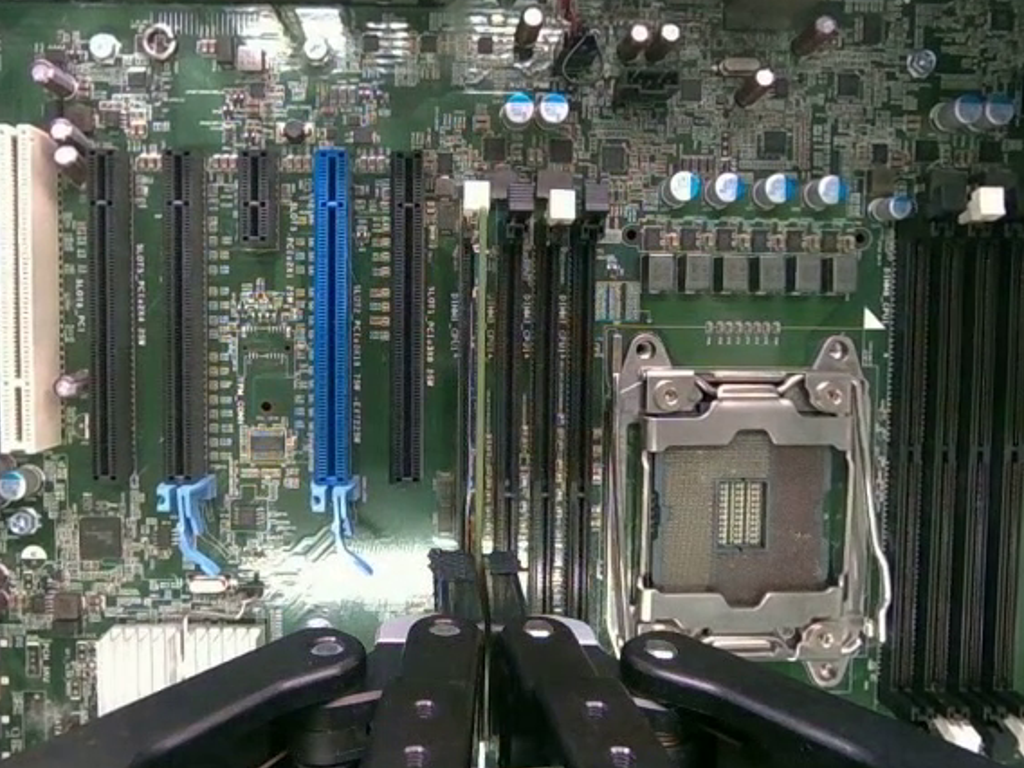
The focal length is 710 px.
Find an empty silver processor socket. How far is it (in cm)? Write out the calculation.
Position in the image: (741, 496)
Edges: (606, 507), (875, 511)
Span in pixels = √((875 - 606)² + (511 - 507)²) = 269 px
Physical span ≈ 7.7 cm
Depth = focal length · physical span / span in pixels = 710 · 7.7 / 269 = 20.3 cm
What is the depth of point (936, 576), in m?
0.205
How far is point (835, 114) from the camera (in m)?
0.201
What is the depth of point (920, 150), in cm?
20.2
